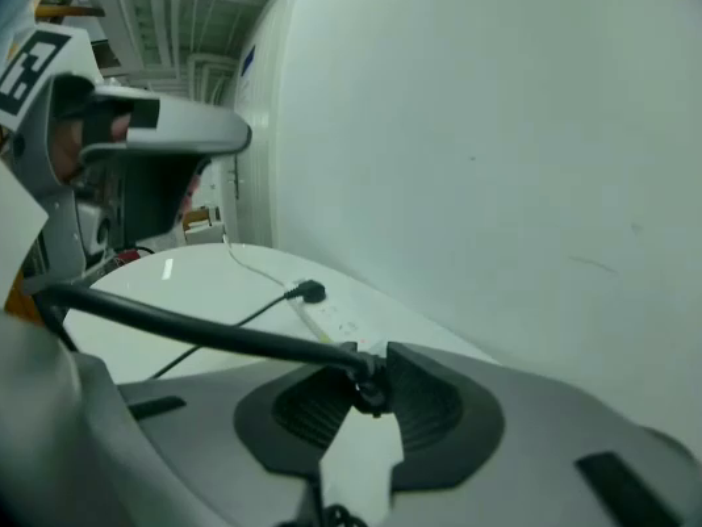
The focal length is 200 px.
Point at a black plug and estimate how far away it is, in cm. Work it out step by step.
Pixel: (313, 293)
Opposite edges: (289, 291), (325, 291)
Apparent size = 325 - 289 = 36 px
Real size ≈ 5.1 cm
Distance from the camera = focal length * real size / apparent size = 200 * 5.1 / 36 = 28.3 cm
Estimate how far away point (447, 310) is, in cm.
26.7
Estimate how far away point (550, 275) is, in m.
0.168
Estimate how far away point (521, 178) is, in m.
0.174
